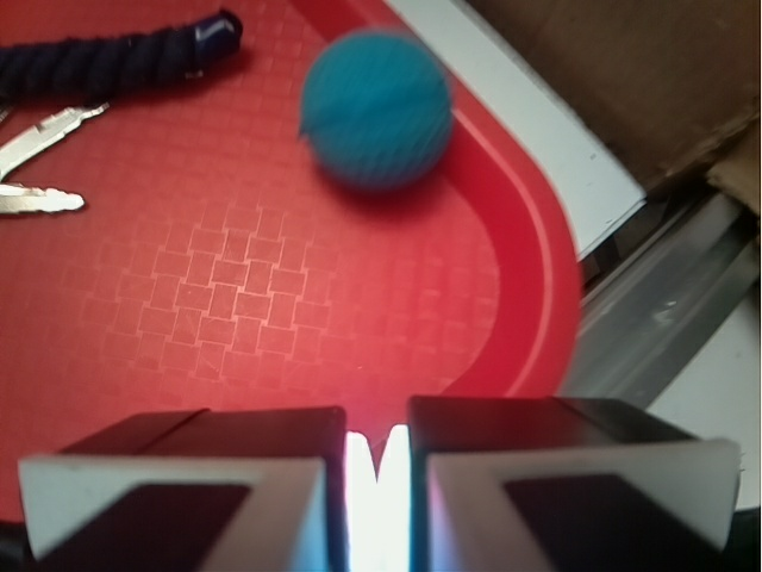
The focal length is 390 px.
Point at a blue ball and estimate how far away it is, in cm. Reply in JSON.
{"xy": [376, 100], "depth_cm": 9.4}
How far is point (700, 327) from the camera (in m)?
0.110
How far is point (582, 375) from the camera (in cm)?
10.5
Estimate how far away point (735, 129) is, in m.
0.108
